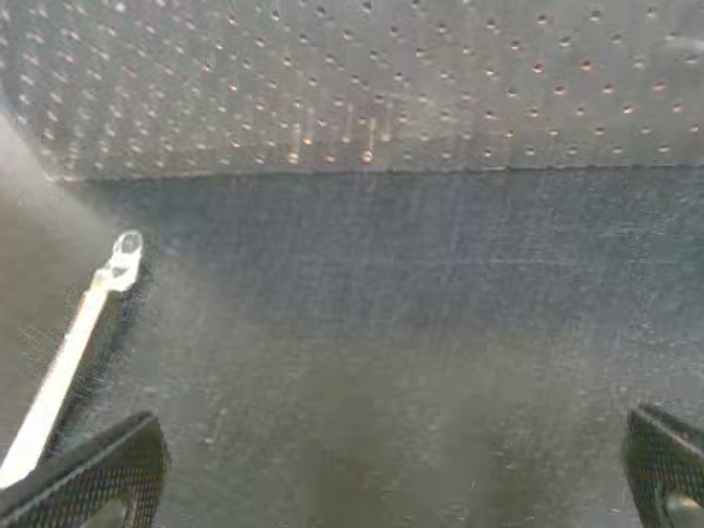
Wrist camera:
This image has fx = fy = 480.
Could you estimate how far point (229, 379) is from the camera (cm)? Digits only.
25.5

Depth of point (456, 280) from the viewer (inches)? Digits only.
10.3

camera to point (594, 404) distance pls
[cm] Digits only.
20.9

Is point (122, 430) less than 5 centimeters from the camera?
No.

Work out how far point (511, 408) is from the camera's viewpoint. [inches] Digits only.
8.5

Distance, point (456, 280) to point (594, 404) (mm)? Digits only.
92

